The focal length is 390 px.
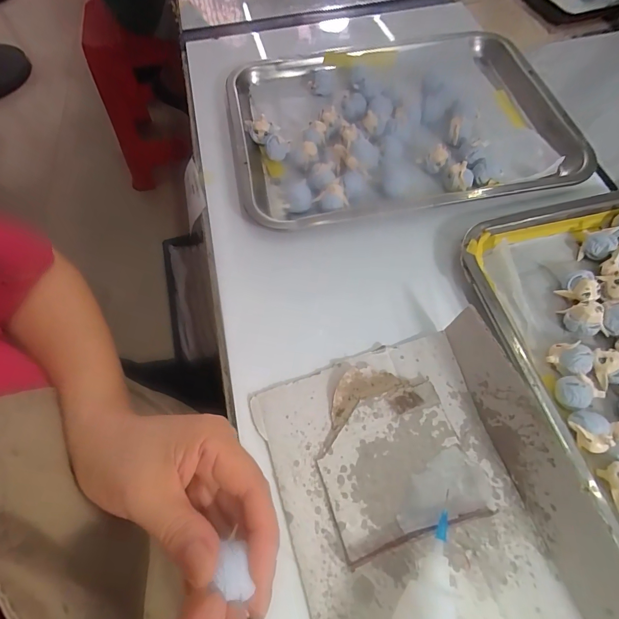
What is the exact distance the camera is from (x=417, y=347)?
31.3cm

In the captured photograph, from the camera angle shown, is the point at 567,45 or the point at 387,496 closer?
the point at 387,496

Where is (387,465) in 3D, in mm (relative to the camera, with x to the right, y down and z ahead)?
(55, 109, 272)

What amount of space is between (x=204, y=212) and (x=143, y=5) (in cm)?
92.2

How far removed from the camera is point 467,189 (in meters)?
0.38

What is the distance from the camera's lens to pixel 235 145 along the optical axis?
0.41 m

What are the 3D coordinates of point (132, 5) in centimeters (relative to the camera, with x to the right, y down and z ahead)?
(-46.6, -79.8, 101.4)

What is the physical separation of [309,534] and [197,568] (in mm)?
104

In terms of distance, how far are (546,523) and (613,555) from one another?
39 mm

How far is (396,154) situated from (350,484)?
0.32 metres

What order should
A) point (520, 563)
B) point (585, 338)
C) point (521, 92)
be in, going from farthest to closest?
point (521, 92) > point (585, 338) > point (520, 563)

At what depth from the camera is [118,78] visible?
129.2cm

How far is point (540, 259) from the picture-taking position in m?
0.35

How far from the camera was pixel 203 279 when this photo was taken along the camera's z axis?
4.126 feet

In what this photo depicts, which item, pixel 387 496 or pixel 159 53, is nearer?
pixel 387 496

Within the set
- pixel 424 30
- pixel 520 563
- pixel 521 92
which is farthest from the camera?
pixel 424 30

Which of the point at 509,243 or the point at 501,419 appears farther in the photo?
the point at 509,243

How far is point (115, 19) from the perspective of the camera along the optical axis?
46.26 inches

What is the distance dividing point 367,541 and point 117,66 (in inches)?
60.60

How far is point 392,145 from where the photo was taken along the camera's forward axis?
39.8 centimetres

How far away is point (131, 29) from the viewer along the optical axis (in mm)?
1133

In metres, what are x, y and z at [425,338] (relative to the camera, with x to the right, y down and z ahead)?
(0.095, 0.024, 0.315)

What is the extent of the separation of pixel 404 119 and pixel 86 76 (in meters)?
2.50
